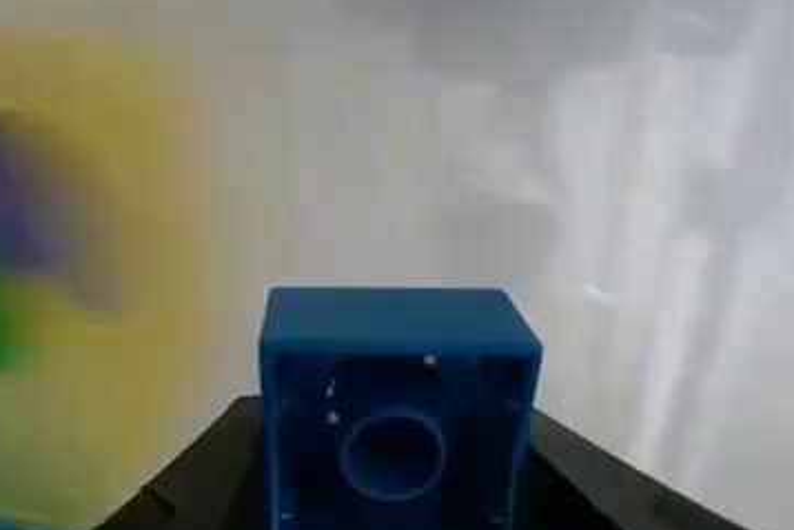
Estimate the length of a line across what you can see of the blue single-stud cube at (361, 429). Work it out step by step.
Actual size ≈ 3.1 cm
Endpoints: (267, 429), (528, 429)
Apparent size = 528 − 267 = 261 px
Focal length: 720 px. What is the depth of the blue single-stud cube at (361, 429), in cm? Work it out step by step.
Distance from the camera = focal length × actual size / apparent size = 720 × 3.1 / 261 = 8.6 cm
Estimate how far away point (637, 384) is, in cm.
21.2
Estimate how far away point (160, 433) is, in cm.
28.1
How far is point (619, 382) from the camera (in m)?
0.213
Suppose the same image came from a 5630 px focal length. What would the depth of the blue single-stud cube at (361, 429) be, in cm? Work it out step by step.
Distance from the camera = focal length × actual size / apparent size = 5630 × 3.1 / 261 = 66.9 cm
